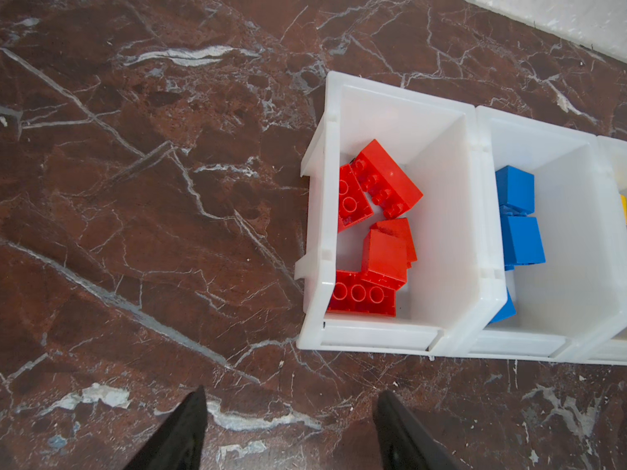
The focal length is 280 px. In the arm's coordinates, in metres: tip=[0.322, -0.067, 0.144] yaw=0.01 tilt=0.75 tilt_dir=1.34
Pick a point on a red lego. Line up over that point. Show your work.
Red lego: pixel (385, 182)
Going straight down, the gripper lands at: (253, 360)
Offset right in the picture ≈ 0.104 m
Offset up in the picture ≈ 0.136 m
Picture right, in the arm's axes = (cos(yaw), sin(yaw)) = (cos(0.01), sin(0.01)) = (1.000, 0.010)
Picture up, in the arm's axes = (-sin(yaw), cos(yaw)) = (-0.010, 1.000)
Move = offset right × picture right + offset up × picture up = 0.104 × (1.000, 0.010) + 0.136 × (-0.010, 1.000) = (0.103, 0.137) m
New position = tip + move = (0.322, -0.067) + (0.103, 0.137) = (0.425, 0.070) m
Length of the move = √(0.103² + 0.137²) = 0.171 m
Already lined up (within 0.02 m)? 0.171 ≥ 0.02, so no
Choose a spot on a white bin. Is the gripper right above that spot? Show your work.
White bin: pixel (451, 298)
Going straight down, the gripper lands at: (253, 360)
Offset right in the picture ≈ 0.140 m
Offset up in the picture ≈ 0.043 m
Picture right, in the arm's axes = (cos(yaw), sin(yaw)) = (cos(0.01), sin(0.01)) = (1.000, 0.010)
Picture up, in the arm's axes = (-sin(yaw), cos(yaw)) = (-0.010, 1.000)
Move = offset right × picture right + offset up × picture up = 0.140 × (1.000, 0.010) + 0.043 × (-0.010, 1.000) = (0.140, 0.044) m
New position = tip + move = (0.322, -0.067) + (0.140, 0.044) = (0.462, -0.023) m
Length of the move = √(0.140² + 0.044²) = 0.147 m
Lined up (within 0.02 m)? 0.147 ≥ 0.02, so no
